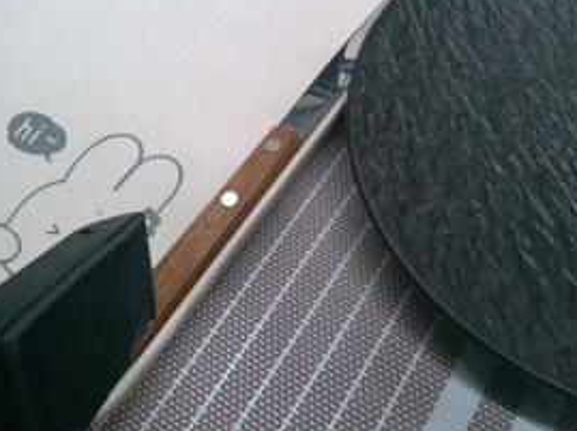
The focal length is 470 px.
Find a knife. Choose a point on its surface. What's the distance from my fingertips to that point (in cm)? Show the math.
Where the fingertips would meet: at (374, 234), depth ≈ 11.2 cm
Knife: at (185, 262), depth ≈ 15.9 cm
Forward = object depth - fingertip depth = 15.9 - 11.2 = 4.7 cm
Right of the fingertips ≈ -6.1 cm
Down from the fingertips ≈ 1.3 cm
Distance = sqrt(forward^2 + right^2 + down^2) = sqrt(4.7^2 + (-6.1)^2 + 1.3^2) = 7.8 cm
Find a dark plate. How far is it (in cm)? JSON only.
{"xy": [571, 99], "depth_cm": 18.4}
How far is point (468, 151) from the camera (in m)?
0.173
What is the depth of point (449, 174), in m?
0.167
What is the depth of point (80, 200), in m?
0.188
